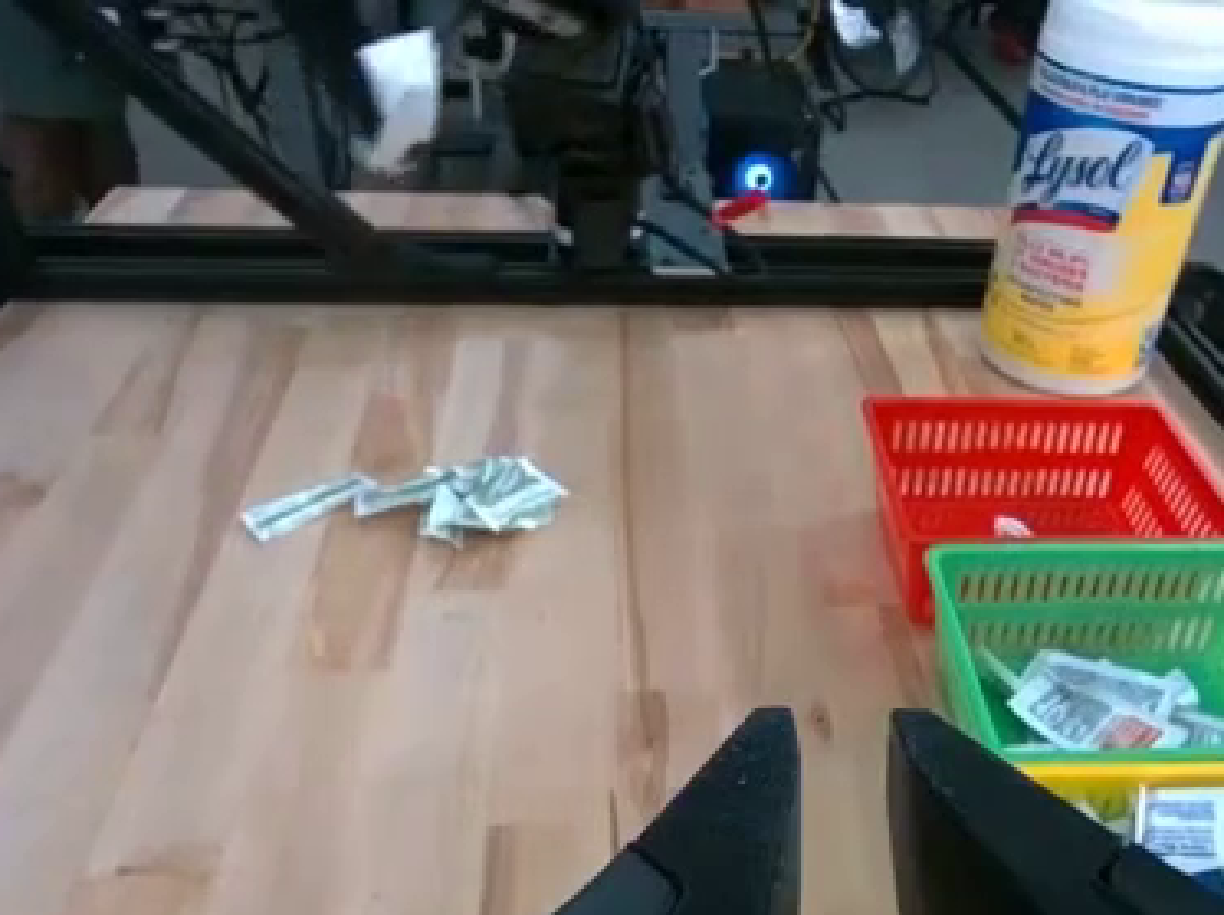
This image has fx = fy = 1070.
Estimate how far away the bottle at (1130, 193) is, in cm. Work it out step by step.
Actual size ≈ 10.1 cm
Endpoints: (1015, 169), (1198, 207)
Size in pixels = sqrt((1198 - 1015)^2 + (207 - 169)^2) = 187 px
Distance from the camera = focal length * actual size / size in pixels = 1070 * 10.1 / 187 = 57.8 cm
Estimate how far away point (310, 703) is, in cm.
41.6
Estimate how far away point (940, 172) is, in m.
3.190
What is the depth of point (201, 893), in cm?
35.0
